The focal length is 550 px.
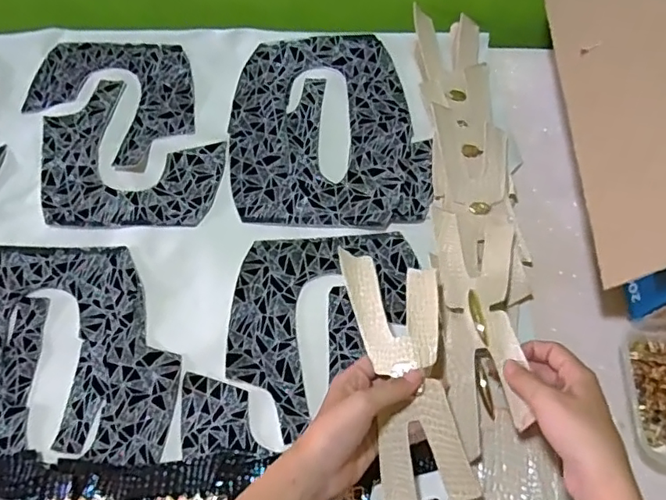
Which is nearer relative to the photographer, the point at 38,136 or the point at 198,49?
the point at 38,136

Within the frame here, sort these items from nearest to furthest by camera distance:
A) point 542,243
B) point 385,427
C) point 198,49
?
point 385,427 < point 542,243 < point 198,49

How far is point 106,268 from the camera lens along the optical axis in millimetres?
522

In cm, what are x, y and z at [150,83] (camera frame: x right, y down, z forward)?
(-20.3, -18.5, 61.3)

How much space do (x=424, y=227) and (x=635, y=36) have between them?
236mm

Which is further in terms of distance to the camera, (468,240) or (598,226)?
(468,240)

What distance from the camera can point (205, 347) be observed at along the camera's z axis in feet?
1.623

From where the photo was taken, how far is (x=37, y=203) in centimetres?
54.3

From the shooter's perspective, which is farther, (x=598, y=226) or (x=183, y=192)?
(x=183, y=192)

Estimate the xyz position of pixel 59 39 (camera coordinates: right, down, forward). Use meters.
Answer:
(-0.313, -0.242, 0.631)

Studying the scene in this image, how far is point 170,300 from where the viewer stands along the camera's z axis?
512mm

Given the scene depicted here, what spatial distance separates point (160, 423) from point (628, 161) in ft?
1.467

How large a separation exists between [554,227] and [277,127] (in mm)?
303

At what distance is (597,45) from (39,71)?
577 millimetres

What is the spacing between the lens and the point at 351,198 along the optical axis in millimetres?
548

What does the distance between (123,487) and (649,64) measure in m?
0.544

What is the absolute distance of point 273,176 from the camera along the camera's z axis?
0.558 m

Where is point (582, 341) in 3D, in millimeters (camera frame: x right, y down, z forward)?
(228, 83, 503)

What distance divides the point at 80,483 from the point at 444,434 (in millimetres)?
303

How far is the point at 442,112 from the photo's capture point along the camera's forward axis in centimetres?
57.6

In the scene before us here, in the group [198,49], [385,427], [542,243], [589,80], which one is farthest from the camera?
[198,49]

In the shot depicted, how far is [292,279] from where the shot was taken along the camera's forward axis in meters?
0.516

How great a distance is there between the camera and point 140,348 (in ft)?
1.633
